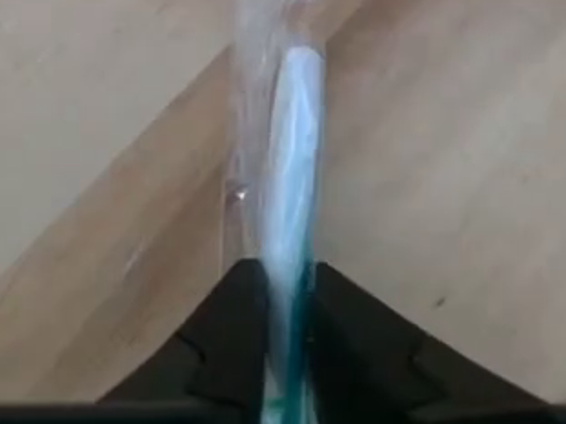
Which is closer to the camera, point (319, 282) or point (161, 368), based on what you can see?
point (161, 368)

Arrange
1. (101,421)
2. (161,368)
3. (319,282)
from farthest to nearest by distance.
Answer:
(319,282), (161,368), (101,421)

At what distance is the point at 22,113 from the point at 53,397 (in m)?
0.053

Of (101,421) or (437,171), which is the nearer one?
(101,421)

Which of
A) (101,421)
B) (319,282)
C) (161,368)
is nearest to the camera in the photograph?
(101,421)

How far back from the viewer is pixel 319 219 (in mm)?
112

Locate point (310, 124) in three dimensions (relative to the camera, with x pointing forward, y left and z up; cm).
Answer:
(10.9, -0.5, 1.6)

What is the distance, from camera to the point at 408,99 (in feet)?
0.373

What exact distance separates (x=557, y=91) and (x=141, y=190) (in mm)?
82

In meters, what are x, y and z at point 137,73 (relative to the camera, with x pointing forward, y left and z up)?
(0.108, 0.028, 0.026)

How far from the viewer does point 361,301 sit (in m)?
0.088

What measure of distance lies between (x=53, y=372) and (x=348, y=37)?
8.4 cm

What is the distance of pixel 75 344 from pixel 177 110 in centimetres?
4.8

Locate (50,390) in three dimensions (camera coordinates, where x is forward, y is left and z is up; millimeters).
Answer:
(106, 43, -33)

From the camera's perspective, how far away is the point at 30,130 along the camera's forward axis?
10.6 centimetres

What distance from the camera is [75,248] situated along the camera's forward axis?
4.21 inches

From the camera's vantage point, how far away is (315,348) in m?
0.091

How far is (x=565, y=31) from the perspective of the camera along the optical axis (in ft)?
0.384

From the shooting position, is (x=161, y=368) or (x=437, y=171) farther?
(x=437, y=171)

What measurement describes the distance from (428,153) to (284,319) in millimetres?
41

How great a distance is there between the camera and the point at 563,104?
117 millimetres

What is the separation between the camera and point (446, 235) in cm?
11.4

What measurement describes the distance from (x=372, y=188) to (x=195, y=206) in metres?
0.033
